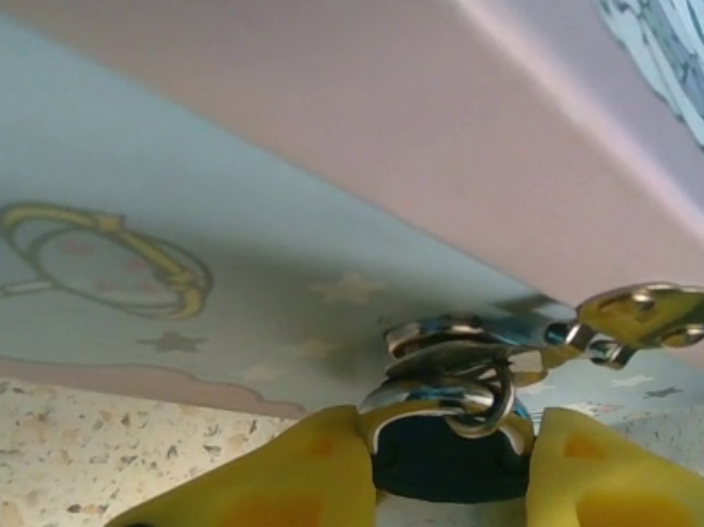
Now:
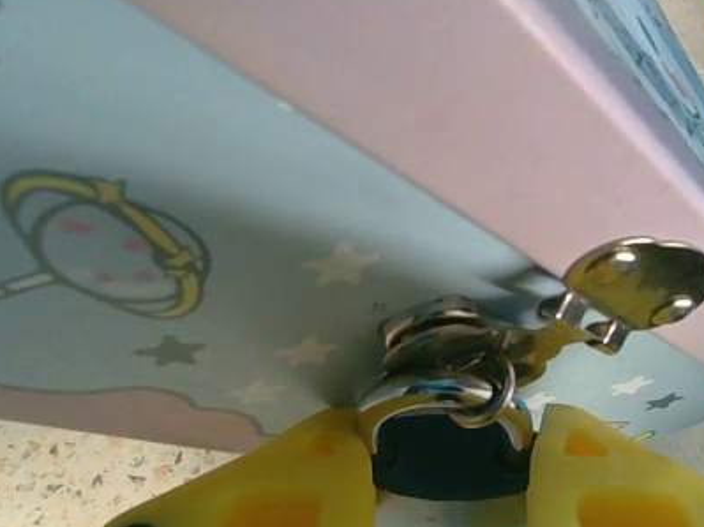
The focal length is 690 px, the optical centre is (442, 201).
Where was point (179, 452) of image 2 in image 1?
[253, 420]
